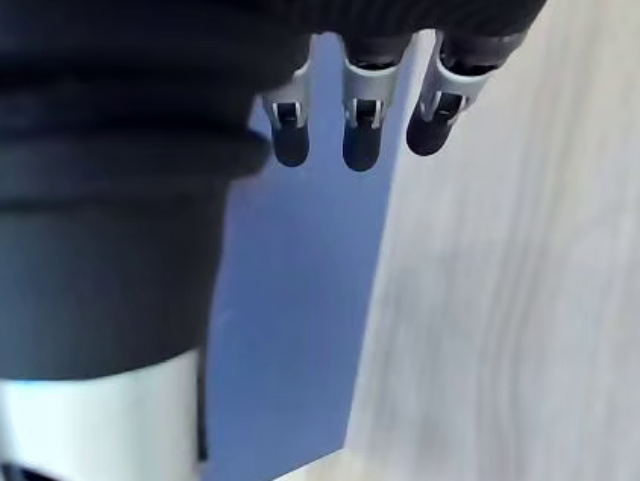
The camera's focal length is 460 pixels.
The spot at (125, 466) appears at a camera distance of 6.0 centimeters.
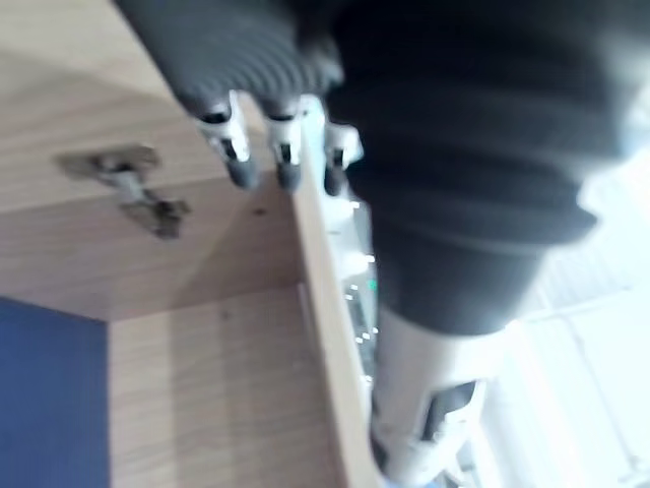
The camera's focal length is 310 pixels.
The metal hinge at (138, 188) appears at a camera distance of 18.5 centimeters.
